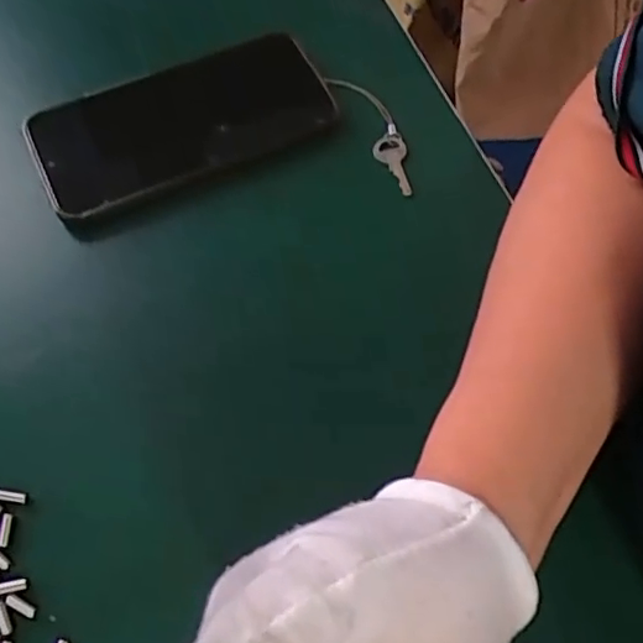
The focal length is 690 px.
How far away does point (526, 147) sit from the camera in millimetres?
1025

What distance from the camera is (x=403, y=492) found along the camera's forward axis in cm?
20.8

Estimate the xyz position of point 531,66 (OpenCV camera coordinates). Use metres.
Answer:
(0.281, -0.343, 0.926)

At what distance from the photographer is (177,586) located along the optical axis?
278mm

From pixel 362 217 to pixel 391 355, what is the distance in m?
0.080

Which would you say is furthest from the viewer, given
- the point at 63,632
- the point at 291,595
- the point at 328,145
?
the point at 328,145

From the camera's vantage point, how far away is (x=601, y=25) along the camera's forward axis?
921 millimetres

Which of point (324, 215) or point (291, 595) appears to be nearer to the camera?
point (291, 595)

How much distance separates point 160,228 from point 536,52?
2.390ft

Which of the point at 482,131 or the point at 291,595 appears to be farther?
the point at 482,131

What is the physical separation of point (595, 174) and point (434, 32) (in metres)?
0.907

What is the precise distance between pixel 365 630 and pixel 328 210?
0.238 metres

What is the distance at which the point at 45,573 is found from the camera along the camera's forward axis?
0.283 metres

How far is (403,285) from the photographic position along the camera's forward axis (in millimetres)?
349

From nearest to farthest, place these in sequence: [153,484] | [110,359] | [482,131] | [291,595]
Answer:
[291,595] → [153,484] → [110,359] → [482,131]

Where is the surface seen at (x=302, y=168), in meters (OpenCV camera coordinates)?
(-0.010, -0.082, 0.371)

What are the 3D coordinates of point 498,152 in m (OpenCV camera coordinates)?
(0.265, -0.252, 1.030)

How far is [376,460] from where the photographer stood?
0.995 feet

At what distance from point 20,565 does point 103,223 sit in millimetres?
166

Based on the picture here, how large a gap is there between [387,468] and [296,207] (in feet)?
0.477

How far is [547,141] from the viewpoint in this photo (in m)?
0.315

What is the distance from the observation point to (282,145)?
1.235 feet

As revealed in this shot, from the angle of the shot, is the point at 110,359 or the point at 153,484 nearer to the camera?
the point at 153,484
